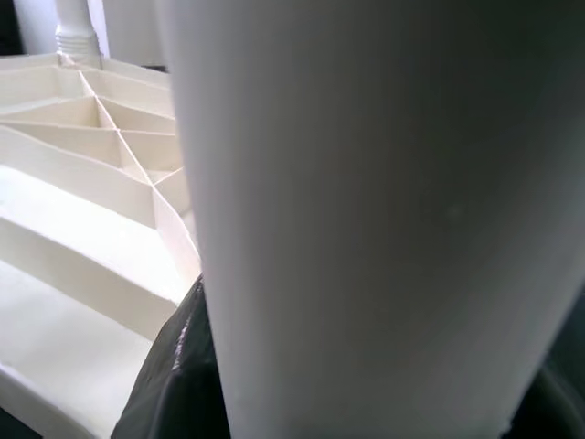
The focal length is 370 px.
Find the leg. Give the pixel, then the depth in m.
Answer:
(366, 219), 0.047 m

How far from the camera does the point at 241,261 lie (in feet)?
0.18

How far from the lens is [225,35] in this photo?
0.04 metres

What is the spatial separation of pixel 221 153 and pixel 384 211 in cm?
2.3

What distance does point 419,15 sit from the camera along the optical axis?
0.125ft

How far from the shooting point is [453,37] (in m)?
0.04

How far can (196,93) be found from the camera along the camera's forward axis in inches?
2.00

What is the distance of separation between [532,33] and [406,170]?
1.9 centimetres

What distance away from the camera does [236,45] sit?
0.146 feet

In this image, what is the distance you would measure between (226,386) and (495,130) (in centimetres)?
5.4

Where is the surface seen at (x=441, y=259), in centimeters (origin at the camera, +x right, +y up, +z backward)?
(1.9, -0.6, -4.8)

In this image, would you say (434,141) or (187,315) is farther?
(187,315)

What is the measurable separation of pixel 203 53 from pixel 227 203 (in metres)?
0.02

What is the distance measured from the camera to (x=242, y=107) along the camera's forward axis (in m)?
0.05

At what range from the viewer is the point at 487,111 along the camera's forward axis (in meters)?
0.04

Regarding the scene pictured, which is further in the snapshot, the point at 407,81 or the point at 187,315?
the point at 187,315

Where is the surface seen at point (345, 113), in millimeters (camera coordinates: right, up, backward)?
(6, 12, -43)
